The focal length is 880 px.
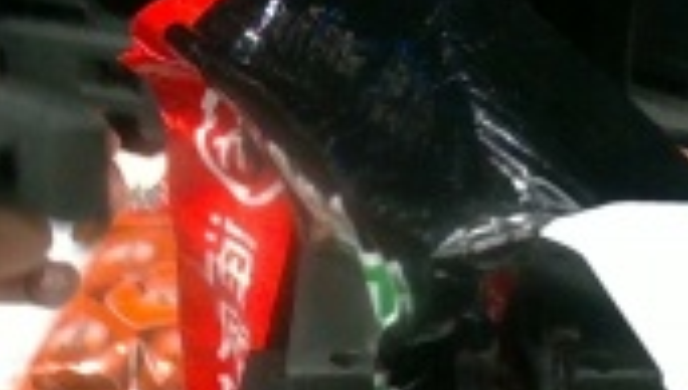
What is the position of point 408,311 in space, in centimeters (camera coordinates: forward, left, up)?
(8.6, -0.6, -1.2)

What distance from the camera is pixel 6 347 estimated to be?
19.07 inches

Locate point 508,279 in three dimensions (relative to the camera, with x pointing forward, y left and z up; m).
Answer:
(0.092, -0.018, -0.009)

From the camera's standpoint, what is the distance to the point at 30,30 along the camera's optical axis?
0.242 m

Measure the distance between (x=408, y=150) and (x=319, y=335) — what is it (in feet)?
0.066

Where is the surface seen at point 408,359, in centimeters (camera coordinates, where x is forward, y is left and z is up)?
(8.5, -0.6, -1.6)

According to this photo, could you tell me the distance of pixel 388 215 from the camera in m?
0.084

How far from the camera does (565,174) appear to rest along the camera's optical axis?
8.1 centimetres

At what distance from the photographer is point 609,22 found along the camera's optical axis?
5.236 feet

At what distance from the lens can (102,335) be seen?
462 millimetres

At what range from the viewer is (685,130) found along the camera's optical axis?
5.735 ft

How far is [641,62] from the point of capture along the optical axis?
5.416 ft

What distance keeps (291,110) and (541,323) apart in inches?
1.36

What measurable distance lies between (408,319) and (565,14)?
5.492 ft

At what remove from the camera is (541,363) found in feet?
0.268
